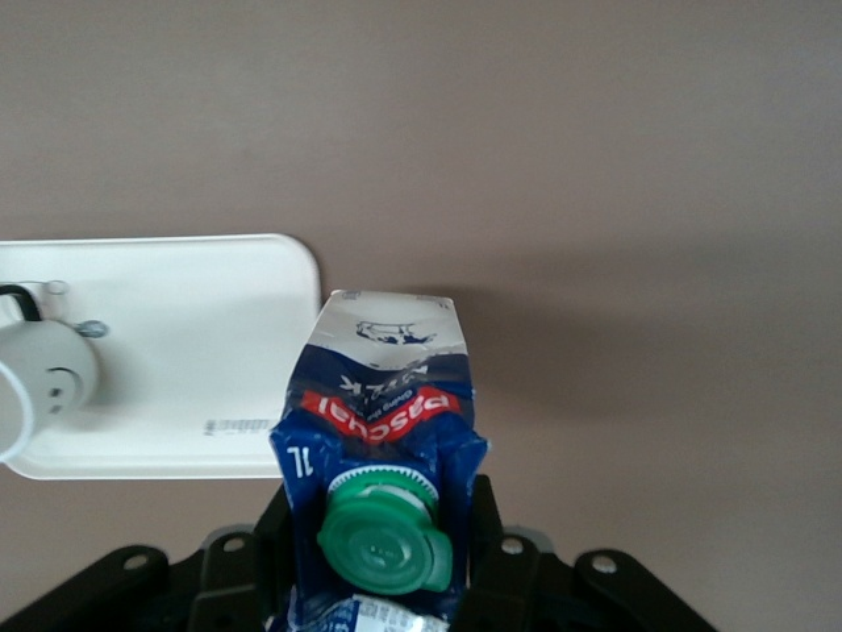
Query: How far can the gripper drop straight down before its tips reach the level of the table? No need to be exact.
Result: The tips are 27 centimeters up.
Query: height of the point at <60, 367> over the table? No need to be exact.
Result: Its height is 5 centimeters.
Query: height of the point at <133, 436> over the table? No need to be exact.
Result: It's 0 centimeters up.
